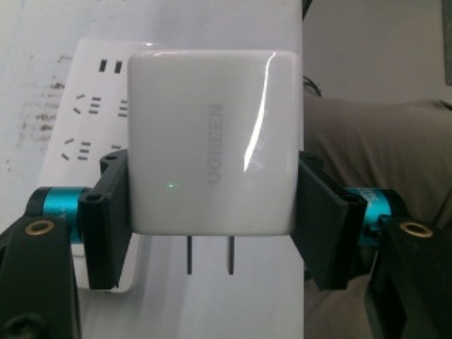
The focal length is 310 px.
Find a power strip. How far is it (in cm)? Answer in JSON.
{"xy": [89, 125], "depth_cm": 25.4}
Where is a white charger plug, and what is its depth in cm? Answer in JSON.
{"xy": [215, 99], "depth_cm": 8.7}
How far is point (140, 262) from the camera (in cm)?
24.8
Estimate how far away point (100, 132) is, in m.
0.252
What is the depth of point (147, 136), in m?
0.089
